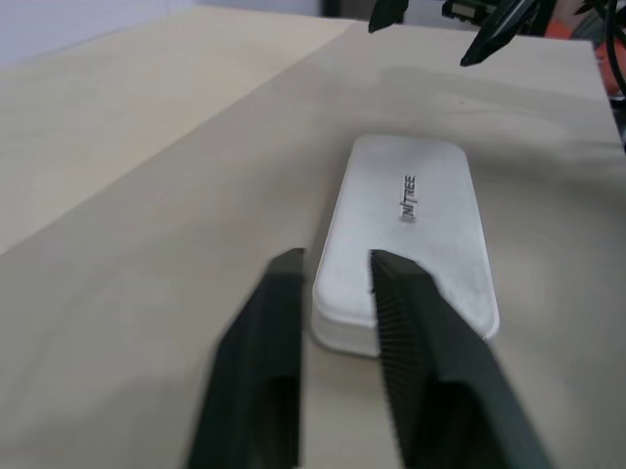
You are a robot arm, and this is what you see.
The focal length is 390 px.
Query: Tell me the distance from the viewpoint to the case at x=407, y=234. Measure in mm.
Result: It's roughly 212 millimeters from the lens.
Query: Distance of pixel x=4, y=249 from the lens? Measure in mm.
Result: Around 246 millimeters.
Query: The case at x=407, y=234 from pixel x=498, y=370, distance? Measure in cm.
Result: approx 15.2 centimeters
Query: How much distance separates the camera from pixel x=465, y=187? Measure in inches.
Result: It's about 9.8 inches away.
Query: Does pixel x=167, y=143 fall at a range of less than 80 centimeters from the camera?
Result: Yes
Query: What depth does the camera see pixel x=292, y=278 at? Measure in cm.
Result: Estimated at 7.9 centimeters.
